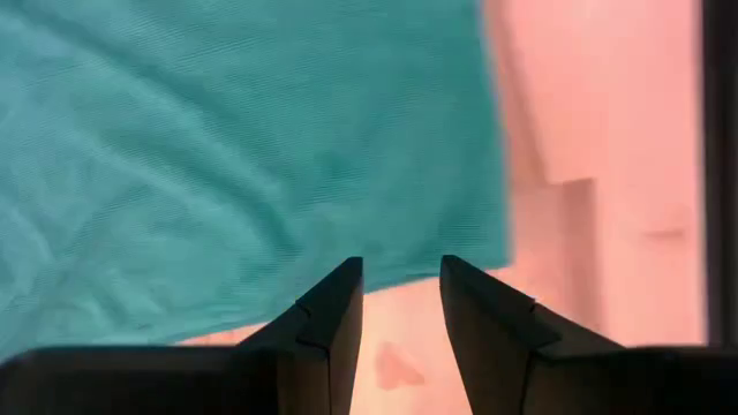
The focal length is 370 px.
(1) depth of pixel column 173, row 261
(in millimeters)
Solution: About 210 mm.
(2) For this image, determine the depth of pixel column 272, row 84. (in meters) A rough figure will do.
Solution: The depth is 0.19 m.
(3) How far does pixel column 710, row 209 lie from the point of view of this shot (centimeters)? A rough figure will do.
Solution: 19 cm.
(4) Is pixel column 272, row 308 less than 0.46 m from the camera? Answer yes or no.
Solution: yes
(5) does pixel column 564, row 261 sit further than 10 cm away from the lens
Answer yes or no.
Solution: yes
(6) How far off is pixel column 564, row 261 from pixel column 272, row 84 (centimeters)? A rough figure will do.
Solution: 18 cm or so.
